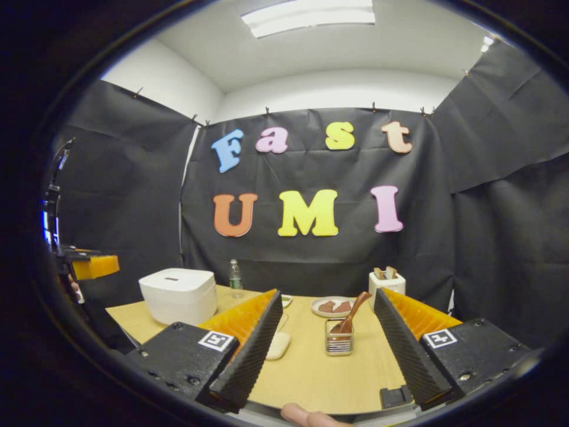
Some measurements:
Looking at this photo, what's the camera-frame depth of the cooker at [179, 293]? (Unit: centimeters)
approximately 47 centimetres
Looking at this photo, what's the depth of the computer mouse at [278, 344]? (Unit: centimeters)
approximately 43 centimetres
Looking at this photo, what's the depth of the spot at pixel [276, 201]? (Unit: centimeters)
approximately 118 centimetres
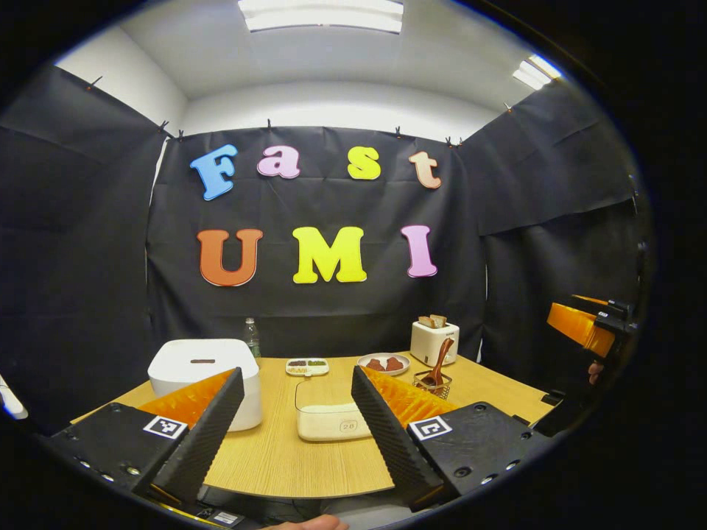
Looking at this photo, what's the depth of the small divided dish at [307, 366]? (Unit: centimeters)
approximately 78 centimetres
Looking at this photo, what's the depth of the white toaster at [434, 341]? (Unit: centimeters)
approximately 74 centimetres
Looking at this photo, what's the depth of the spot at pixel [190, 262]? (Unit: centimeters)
approximately 89 centimetres
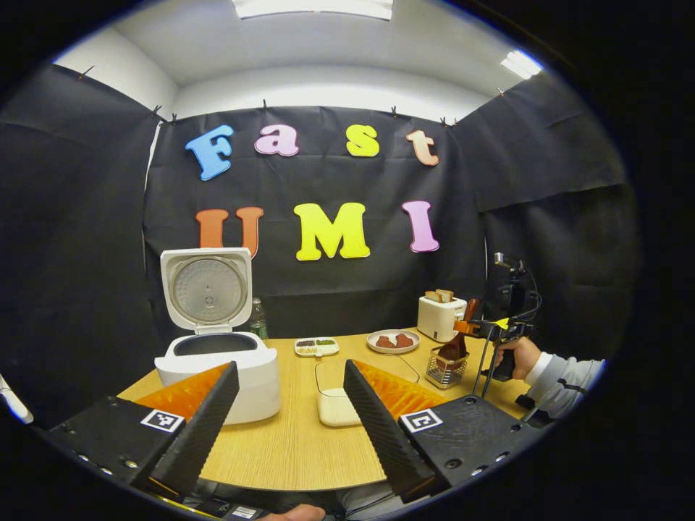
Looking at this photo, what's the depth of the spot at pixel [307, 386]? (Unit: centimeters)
approximately 50 centimetres
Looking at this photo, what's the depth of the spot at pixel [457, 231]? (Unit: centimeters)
approximately 106 centimetres
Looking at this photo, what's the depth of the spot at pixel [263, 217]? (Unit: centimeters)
approximately 97 centimetres
